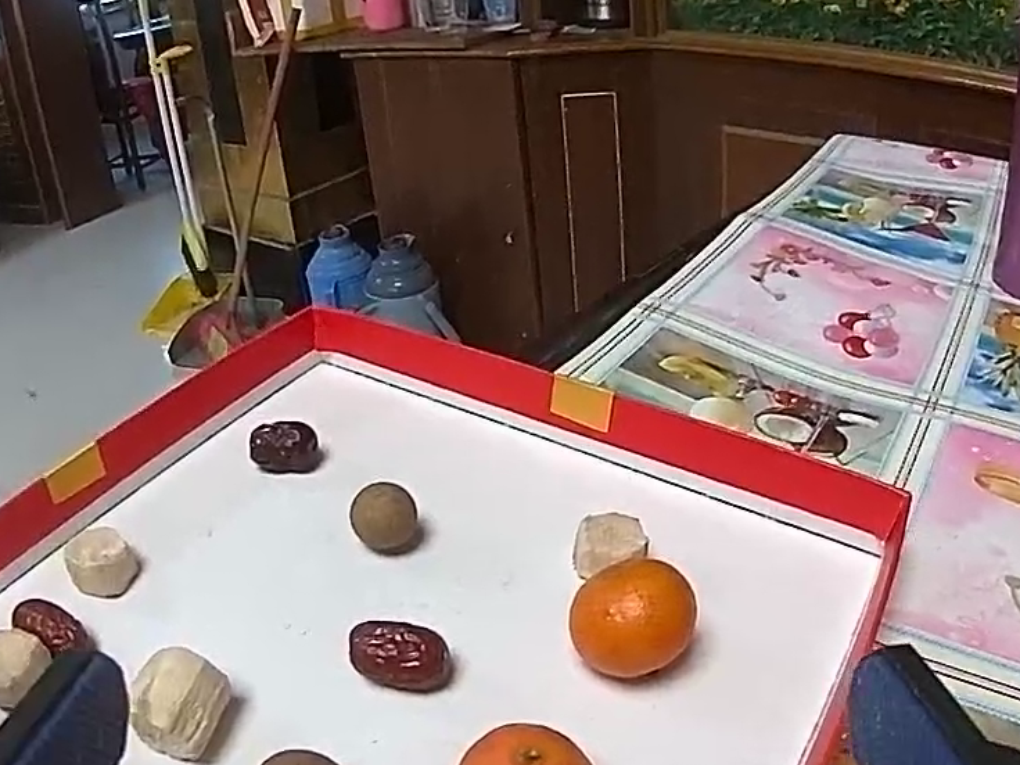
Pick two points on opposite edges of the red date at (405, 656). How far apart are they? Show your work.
Real size ≈ 2.9 cm
Endpoints: (348, 649), (454, 663)
Apparent size = √((454 − 348)² + (663 − 649)²) = 107 px
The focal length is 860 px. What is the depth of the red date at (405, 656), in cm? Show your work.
Distance = focal length × real size / apparent size = 860 × 2.9 / 107 = 23.3 cm
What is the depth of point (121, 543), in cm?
26.7
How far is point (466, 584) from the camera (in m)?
0.265
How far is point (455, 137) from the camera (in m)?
1.572
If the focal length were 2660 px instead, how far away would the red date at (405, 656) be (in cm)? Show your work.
Distance = focal length × real size / apparent size = 2660 × 2.9 / 107 = 72.1 cm
